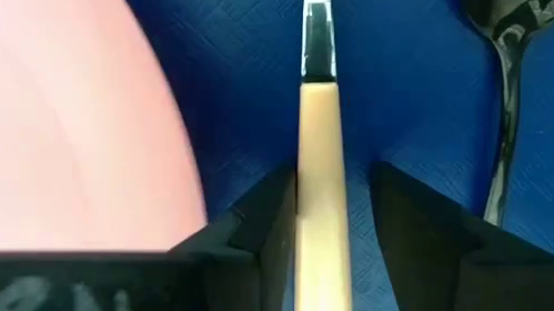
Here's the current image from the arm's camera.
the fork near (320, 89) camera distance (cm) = 9.1
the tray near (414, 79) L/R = right
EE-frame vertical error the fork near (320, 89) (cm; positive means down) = -2.9
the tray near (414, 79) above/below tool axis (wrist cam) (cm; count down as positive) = -3.0
